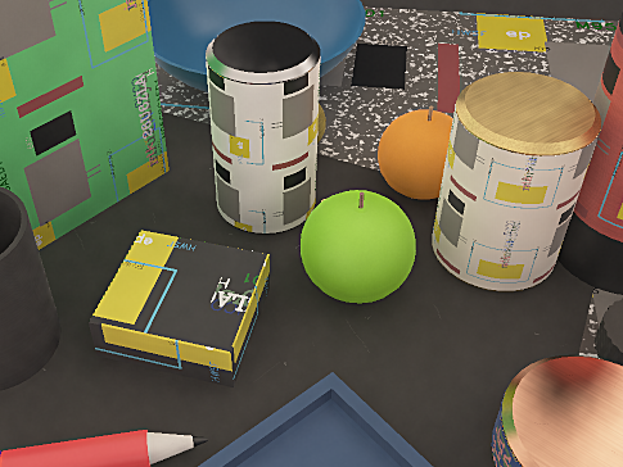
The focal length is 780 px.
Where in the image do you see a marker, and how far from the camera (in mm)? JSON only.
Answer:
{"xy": [78, 458], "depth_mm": 364}

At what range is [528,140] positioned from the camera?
0.40 metres

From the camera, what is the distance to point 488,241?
1.453ft

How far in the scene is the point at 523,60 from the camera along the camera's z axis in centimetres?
66.1

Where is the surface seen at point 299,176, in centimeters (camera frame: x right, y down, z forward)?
(-0.7, -3.5, 47.5)

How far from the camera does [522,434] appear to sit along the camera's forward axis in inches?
14.30

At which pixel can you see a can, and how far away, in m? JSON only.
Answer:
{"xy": [263, 125], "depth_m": 0.437}

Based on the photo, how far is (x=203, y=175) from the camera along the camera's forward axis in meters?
0.54

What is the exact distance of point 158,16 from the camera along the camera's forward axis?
2.104 feet

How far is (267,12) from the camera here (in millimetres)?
685

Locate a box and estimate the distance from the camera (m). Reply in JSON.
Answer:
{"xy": [12, 45], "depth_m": 0.398}

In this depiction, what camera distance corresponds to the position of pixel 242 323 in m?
0.41

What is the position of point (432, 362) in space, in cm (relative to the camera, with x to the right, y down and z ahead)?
(6.5, 7.0, 43.4)
